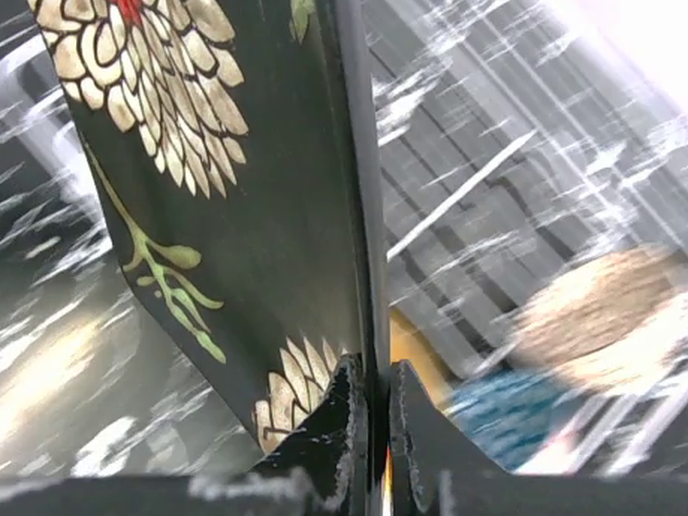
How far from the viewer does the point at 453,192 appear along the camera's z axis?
47.7 centimetres

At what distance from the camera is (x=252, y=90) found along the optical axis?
134 millimetres

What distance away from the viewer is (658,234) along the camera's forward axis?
497 millimetres

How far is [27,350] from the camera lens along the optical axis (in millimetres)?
404

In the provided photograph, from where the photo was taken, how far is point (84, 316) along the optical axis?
0.41 m

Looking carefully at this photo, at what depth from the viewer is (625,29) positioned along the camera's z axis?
49.9 cm

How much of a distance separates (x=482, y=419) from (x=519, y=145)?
0.23 metres

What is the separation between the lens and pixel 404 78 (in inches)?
19.43

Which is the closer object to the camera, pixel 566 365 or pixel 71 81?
pixel 71 81

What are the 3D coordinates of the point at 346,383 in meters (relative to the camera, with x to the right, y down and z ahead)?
(0.001, 0.026, 0.118)

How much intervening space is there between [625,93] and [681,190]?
0.10 meters

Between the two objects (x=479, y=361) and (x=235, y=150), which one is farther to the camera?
(x=479, y=361)

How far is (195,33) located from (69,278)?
1.050 ft

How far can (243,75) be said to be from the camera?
5.30 inches

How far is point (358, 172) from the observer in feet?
0.34

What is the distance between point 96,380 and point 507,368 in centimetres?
30.0

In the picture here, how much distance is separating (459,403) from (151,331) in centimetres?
23.1

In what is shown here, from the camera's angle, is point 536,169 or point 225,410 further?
point 536,169

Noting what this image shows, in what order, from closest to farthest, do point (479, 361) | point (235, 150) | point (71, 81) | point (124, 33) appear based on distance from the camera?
point (235, 150), point (124, 33), point (71, 81), point (479, 361)

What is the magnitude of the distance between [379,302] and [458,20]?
463 millimetres

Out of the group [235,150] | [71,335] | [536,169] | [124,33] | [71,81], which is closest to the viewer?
[235,150]

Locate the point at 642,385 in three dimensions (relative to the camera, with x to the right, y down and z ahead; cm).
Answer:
(24.8, 10.5, 46.2)

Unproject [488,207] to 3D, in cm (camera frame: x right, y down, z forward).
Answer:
(11.9, -4.2, 47.8)
